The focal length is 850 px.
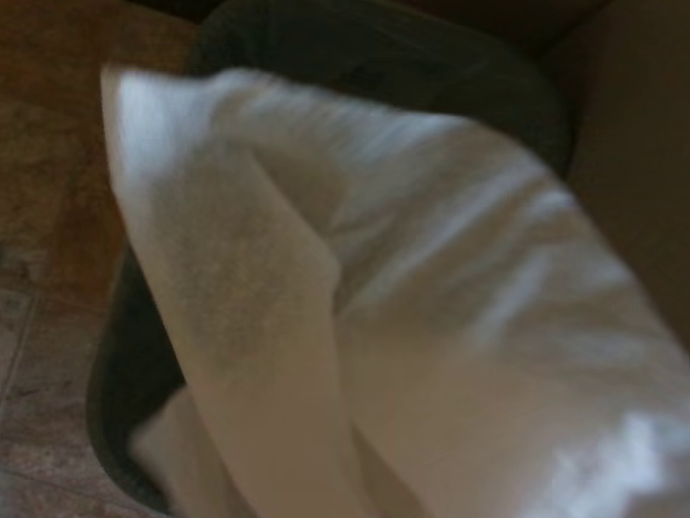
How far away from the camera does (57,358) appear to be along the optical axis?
2.733 feet

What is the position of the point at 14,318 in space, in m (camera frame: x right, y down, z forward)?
(-0.321, 0.058, 0.829)

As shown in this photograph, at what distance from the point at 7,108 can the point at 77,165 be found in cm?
8.3

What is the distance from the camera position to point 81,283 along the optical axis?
2.721ft

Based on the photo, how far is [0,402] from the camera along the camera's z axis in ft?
2.731

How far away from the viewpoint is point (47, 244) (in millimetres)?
826

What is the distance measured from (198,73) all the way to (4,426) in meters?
0.512

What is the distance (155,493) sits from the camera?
20.21 inches

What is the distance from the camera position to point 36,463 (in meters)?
0.837

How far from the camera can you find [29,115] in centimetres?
81.9

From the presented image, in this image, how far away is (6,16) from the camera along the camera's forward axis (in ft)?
2.673

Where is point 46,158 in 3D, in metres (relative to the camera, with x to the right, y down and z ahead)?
(-0.287, -0.097, 0.822)

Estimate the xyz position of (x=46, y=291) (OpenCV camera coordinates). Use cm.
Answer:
(-29.1, 3.2, 82.9)

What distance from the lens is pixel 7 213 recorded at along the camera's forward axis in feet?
2.699
